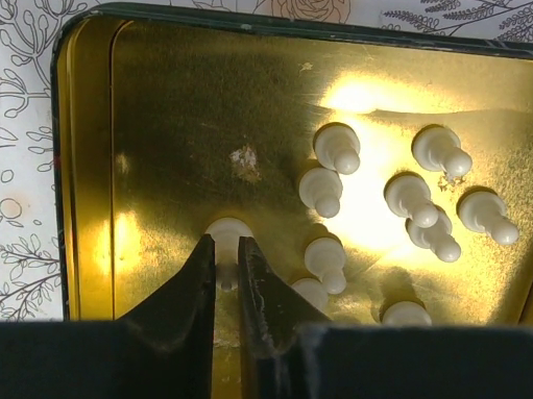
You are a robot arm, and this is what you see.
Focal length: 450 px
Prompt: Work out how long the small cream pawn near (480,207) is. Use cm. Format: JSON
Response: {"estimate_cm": 2.2}

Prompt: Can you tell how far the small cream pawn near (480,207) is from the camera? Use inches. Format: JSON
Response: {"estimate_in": 6.4}

